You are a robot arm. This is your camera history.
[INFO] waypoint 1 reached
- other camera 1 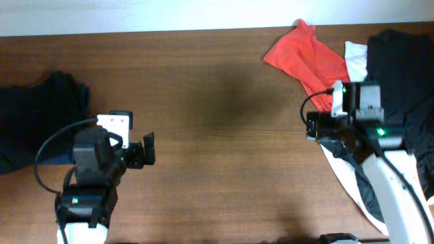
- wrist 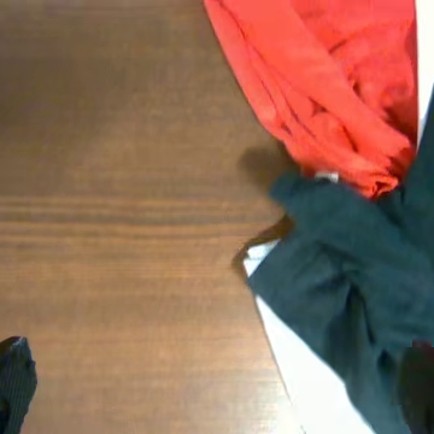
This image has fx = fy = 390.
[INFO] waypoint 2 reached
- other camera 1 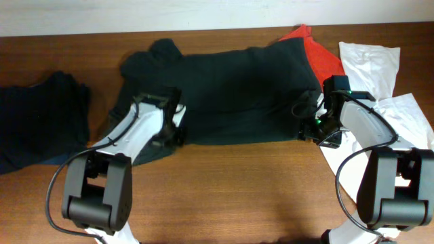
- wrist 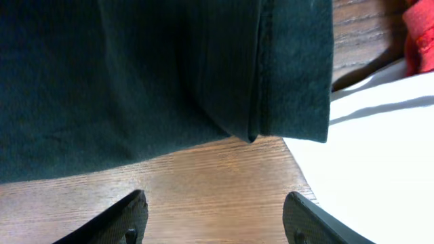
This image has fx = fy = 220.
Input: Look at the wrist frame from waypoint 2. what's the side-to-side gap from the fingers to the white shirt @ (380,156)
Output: right 7.5 cm
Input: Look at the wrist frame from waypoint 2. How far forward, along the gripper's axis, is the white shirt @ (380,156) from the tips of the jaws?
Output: 1.2 cm
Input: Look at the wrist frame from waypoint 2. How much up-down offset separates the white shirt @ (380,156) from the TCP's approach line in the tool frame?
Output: up 1.5 cm
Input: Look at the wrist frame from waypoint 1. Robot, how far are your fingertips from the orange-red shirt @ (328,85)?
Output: 22.9 cm
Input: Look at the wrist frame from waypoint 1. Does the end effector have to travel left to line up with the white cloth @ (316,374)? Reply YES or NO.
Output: NO
